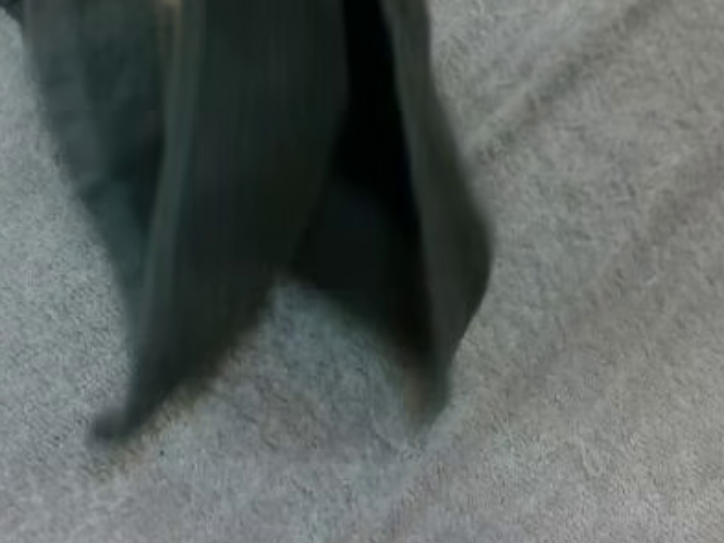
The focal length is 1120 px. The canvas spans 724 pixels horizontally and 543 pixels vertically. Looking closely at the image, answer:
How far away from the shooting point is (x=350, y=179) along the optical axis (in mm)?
422

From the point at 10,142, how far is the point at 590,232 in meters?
0.22

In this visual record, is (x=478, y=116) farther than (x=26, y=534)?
Yes

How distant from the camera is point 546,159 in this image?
0.43 meters

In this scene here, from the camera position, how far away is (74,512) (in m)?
0.37

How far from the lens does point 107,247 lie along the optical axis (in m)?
0.41

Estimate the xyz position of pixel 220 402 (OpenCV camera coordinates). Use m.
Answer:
(-0.049, 0.045, 0.385)

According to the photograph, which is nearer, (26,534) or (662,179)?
(26,534)

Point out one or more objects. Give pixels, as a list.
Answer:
- hanging towel (256, 151)

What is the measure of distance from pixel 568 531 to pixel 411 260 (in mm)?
111

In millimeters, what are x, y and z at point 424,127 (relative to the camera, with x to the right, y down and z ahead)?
(24, -55, 432)

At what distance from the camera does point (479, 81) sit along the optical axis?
0.44 meters

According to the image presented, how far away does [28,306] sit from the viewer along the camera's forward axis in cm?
39.9

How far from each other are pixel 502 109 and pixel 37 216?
17.8 centimetres

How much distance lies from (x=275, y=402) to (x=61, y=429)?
2.83 inches

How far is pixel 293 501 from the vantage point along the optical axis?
37.1 cm

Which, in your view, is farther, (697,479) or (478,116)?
(478,116)

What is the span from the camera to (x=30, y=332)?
395 mm
